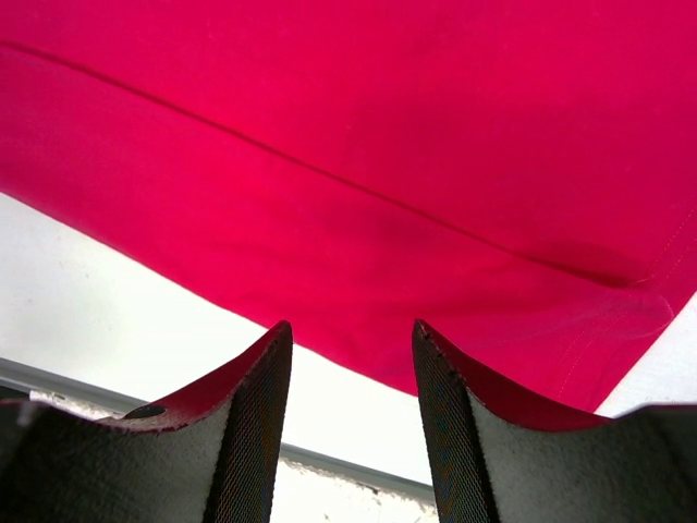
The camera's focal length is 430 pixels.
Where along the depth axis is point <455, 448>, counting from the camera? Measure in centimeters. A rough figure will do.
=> 9
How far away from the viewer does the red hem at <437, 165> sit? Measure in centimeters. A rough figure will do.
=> 21
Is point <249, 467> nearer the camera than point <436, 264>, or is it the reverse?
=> point <249, 467>
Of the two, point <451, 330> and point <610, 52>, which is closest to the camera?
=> point <610, 52>
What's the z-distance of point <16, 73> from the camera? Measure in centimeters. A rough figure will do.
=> 26
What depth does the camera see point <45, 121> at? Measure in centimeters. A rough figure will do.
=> 26
